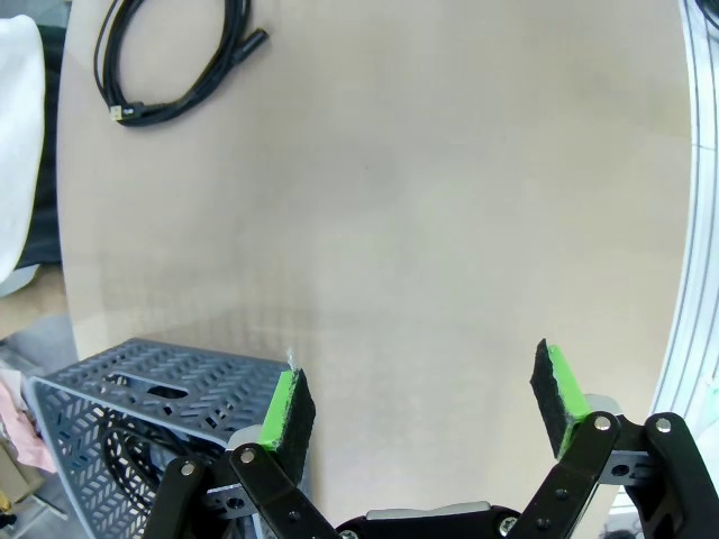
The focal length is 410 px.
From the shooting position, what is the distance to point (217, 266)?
0.327 m

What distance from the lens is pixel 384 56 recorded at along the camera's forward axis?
0.866ft

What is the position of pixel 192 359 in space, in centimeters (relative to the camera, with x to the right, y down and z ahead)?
(-14.4, 7.2, 32.5)

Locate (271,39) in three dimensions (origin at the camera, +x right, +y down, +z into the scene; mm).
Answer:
(-70, -184, 276)

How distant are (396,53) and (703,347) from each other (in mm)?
1270

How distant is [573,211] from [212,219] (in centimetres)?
27.9

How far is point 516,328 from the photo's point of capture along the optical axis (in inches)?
11.36

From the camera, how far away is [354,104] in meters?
0.276

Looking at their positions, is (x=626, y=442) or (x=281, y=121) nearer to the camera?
(x=626, y=442)

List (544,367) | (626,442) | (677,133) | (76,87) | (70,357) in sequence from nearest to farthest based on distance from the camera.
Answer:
(626,442) < (544,367) < (677,133) < (76,87) < (70,357)

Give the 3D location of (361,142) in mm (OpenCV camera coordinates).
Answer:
(0, -96, 282)

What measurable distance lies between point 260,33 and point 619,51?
271mm

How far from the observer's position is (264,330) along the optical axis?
13.03 inches

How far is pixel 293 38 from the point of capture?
273 millimetres

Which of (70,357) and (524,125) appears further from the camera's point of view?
(70,357)

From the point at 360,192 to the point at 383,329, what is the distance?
104 mm

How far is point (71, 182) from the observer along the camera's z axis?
1.134 ft

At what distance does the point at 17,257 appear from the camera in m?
0.363

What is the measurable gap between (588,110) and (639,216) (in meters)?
0.086

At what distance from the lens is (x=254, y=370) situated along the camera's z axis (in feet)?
1.037

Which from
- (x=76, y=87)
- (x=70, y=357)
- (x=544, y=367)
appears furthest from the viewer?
(x=70, y=357)
